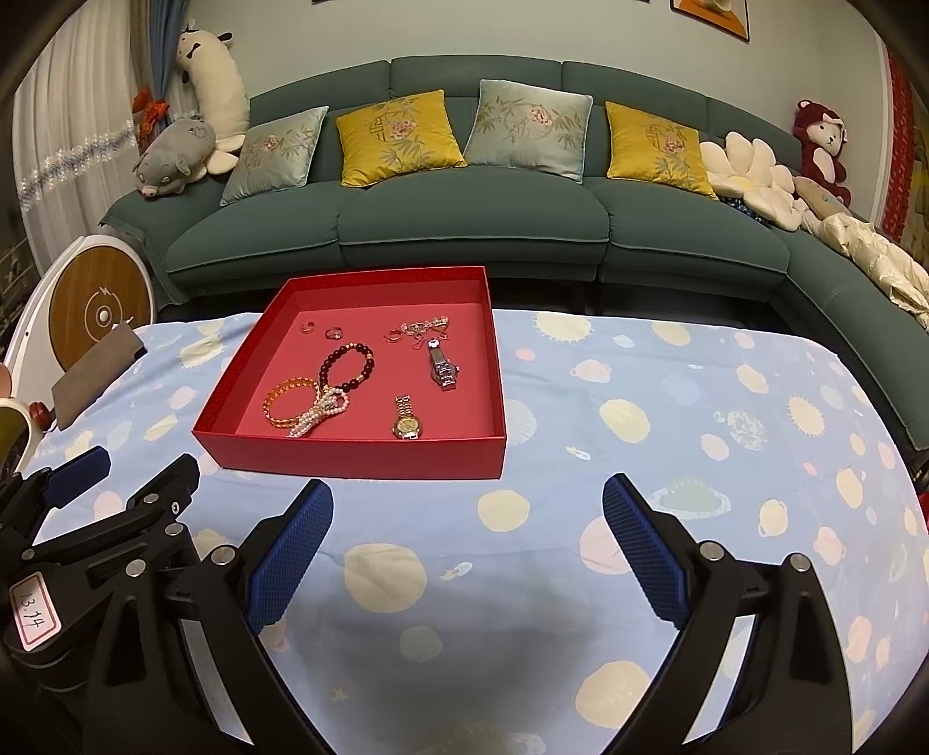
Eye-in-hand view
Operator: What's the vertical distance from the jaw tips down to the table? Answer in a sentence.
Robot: The drop is 10.7 cm.
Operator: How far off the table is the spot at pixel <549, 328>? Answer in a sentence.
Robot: Its height is 0.0 cm.
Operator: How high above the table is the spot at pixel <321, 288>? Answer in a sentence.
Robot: Its height is 3.3 cm.
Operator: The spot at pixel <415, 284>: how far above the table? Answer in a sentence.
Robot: It's 2.7 cm up.
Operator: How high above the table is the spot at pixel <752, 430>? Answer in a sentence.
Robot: Its height is 0.0 cm.
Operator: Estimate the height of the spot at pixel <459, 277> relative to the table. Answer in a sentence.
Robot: It's 3.5 cm up.
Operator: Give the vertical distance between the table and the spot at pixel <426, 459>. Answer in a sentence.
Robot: It's 2.8 cm up.
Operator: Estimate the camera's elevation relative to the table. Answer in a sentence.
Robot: The camera is at 22.2 cm.
